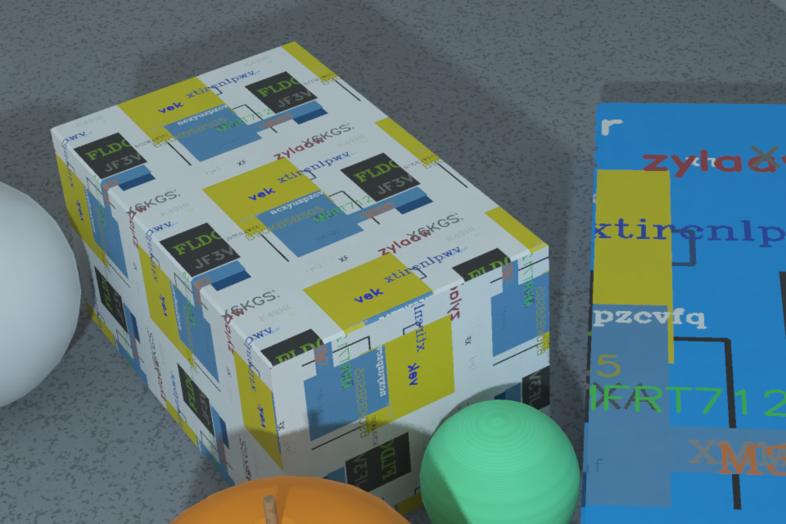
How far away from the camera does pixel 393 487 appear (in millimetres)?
455

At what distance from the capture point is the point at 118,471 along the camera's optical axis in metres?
0.483

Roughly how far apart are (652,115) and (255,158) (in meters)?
0.151

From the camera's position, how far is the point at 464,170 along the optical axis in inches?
23.21

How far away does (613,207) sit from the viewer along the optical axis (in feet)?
1.736

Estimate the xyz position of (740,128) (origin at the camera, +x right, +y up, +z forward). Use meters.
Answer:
(0.109, 0.042, 0.559)

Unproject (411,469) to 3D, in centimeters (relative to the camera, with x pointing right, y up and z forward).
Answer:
(0.5, -5.3, 45.5)

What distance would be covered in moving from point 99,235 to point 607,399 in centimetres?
14.8

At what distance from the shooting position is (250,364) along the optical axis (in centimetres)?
42.2

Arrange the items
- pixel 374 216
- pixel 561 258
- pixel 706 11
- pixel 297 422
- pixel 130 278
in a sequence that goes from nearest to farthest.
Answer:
1. pixel 297 422
2. pixel 374 216
3. pixel 130 278
4. pixel 561 258
5. pixel 706 11

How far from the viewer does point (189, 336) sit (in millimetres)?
456

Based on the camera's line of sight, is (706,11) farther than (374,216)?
Yes

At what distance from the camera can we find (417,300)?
0.426 metres

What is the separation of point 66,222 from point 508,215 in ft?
0.611

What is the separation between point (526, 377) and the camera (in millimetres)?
462

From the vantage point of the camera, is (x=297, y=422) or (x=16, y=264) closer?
(x=297, y=422)

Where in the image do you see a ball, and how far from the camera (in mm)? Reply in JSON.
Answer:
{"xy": [499, 467], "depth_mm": 424}

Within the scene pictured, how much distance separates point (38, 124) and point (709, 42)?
0.243m
